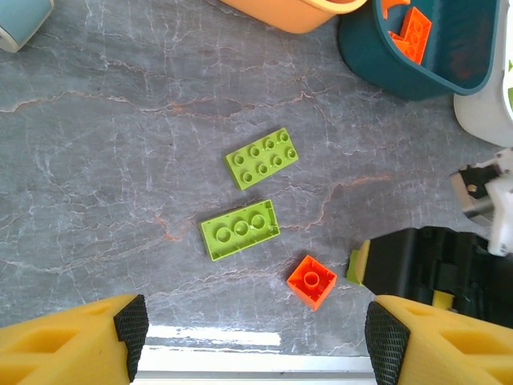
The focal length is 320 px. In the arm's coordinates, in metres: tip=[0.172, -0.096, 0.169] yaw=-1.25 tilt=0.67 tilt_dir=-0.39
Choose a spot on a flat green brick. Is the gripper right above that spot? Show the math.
Flat green brick: pixel (239, 229)
Spot straight below the gripper: (161, 247)
Gap right in the image ≈ 0.061 m
Gap up in the image ≈ 0.011 m
Image right, in the arm's axes = (cos(yaw), sin(yaw)) = (cos(-1.25), sin(-1.25)) = (0.315, -0.949)
Image up, in the arm's axes = (-sin(yaw), cos(yaw)) = (0.949, 0.315)
Move = gap right * image right + gap up * image up = 0.061 * (0.315, -0.949) + 0.011 * (0.949, 0.315) = (0.030, -0.054) m
New position = tip + move = (0.172, -0.096) + (0.030, -0.054) = (0.202, -0.150) m
Length of the move = sqrt(0.030^2 + (-0.054)^2) = 0.062 m
Lined up (within 0.02 m)? 0.062 >= 0.02, so no
